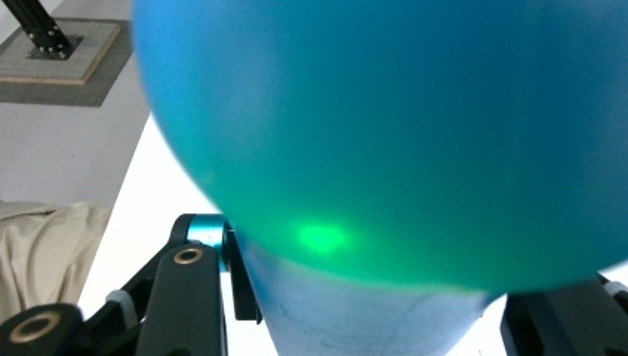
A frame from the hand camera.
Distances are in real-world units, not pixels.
Query: Distance from pixel [88, 307] to pixel [114, 79]? No need to be exact. Tell me briefly.
Result: Approximately 135 cm.
Query: Distance from pixel [25, 111] to pixel [185, 292]? No need to be exact. Tell me briefly.
Result: Approximately 156 cm.
Query: Distance from pixel [39, 129] to pixel [73, 209]? No need to be exact. Tell me briefly.
Result: Approximately 102 cm.
Query: Please tell me the depth of pixel [185, 292] as seen from the camera. No need to be exact. Answer in a sentence.
Result: I'd estimate 6 cm.
Query: In this picture, how far from the camera is pixel [114, 79]? No need to be exact. Tell me briefly.
Result: Maybe 130 cm.
Query: Estimate the distance from the camera to pixel [88, 307]. No need to be exact. Answer in a sentence.
Result: It's roughly 22 cm from the lens.
Query: Find the depth of pixel [82, 36]. No need to be exact. Tell me briefly.
Result: Looks like 141 cm.
Query: I want to know how far pixel [25, 111] is from the camera. No need to be exact. Tell me briefly.
Result: Maybe 118 cm.
